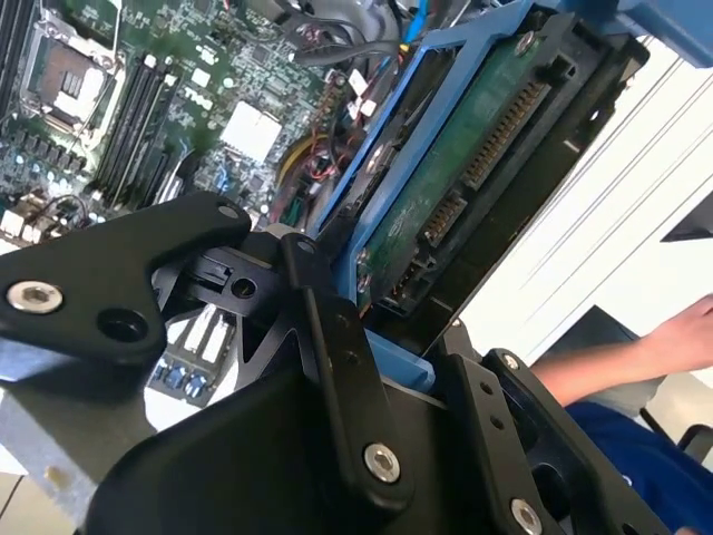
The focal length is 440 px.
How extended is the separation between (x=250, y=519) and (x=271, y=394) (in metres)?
0.022

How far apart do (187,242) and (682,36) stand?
0.108 m

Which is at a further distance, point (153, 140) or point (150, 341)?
point (153, 140)

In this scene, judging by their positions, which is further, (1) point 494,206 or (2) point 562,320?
(2) point 562,320

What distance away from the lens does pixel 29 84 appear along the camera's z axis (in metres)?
0.403

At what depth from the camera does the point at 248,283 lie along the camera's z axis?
10.9 centimetres

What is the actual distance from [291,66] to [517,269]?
34.2 centimetres

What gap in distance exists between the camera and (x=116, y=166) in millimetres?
436

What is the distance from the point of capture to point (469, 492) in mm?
78

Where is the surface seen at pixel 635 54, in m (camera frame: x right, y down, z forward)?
(0.060, -0.045, 0.093)

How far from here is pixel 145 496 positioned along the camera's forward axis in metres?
0.054

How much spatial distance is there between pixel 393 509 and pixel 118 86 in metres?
0.455

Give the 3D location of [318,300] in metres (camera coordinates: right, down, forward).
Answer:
(-0.008, 0.007, 0.094)

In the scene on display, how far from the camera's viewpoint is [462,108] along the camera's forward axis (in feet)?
0.384

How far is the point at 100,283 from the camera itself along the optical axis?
7.2 centimetres

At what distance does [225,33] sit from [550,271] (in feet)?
1.435

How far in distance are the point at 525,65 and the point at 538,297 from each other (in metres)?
0.501

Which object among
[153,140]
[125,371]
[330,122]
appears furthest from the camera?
[153,140]

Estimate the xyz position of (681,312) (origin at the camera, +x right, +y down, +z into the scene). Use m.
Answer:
(0.503, 0.073, 0.671)

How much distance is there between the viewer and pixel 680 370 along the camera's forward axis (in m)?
0.683

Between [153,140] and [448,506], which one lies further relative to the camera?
[153,140]

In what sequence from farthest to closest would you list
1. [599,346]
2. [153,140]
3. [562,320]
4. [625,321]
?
[599,346] > [625,321] > [562,320] > [153,140]

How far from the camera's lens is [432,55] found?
16.1cm
